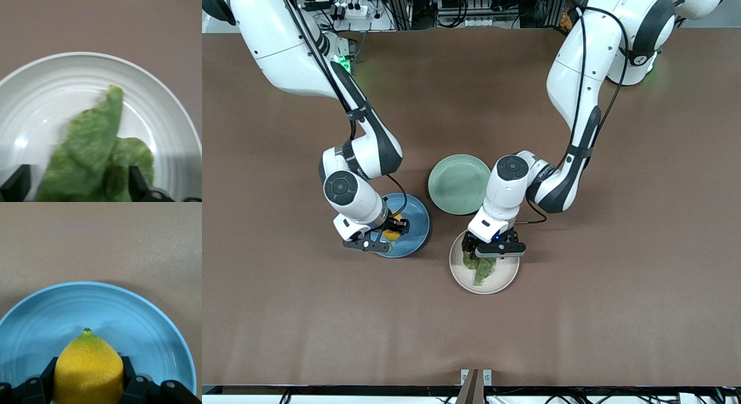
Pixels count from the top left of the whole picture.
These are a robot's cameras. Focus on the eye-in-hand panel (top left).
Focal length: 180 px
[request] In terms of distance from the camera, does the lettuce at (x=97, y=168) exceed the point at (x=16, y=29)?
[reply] No
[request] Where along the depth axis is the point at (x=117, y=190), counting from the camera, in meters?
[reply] 0.147 meters
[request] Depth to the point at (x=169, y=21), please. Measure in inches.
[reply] 9.0 inches
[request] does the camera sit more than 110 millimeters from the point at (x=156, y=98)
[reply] Yes
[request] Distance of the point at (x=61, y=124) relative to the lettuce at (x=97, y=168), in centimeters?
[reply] 4.9 centimeters
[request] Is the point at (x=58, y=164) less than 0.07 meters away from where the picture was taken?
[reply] No
